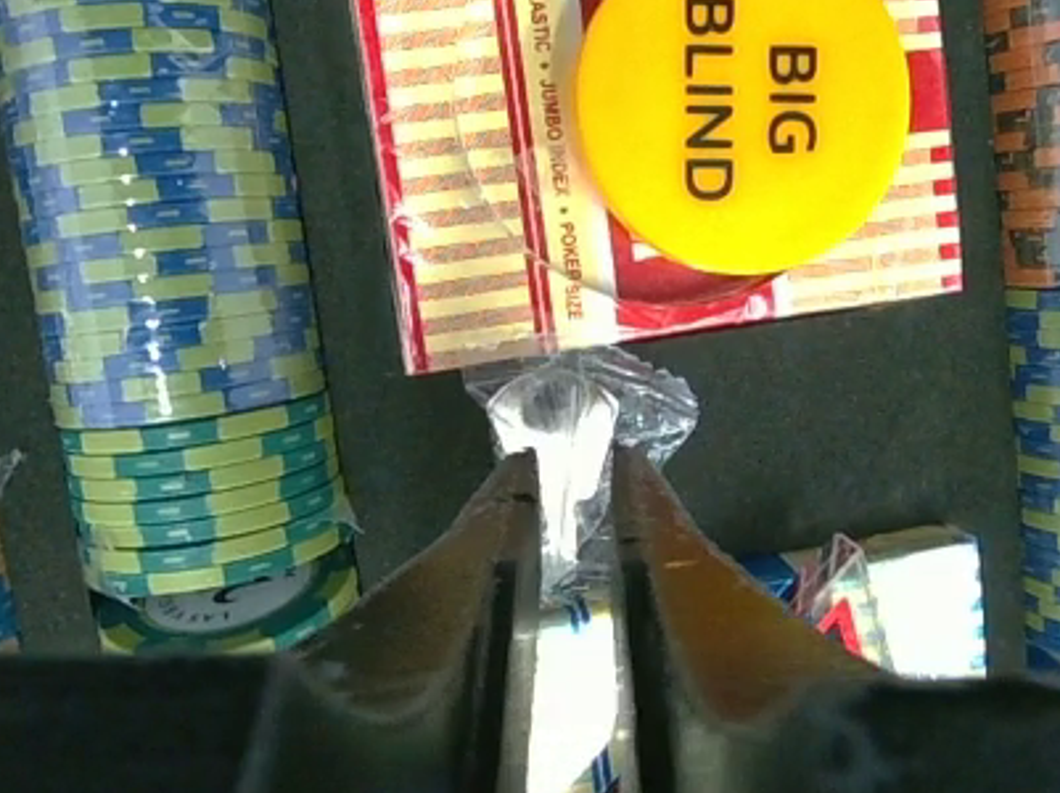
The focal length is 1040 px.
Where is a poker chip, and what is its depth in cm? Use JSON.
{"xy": [133, 59], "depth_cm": 13.6}
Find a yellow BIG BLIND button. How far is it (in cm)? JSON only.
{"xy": [744, 85], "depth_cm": 14.4}
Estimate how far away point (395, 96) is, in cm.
14.9
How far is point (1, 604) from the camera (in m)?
0.153
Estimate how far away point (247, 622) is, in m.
0.153
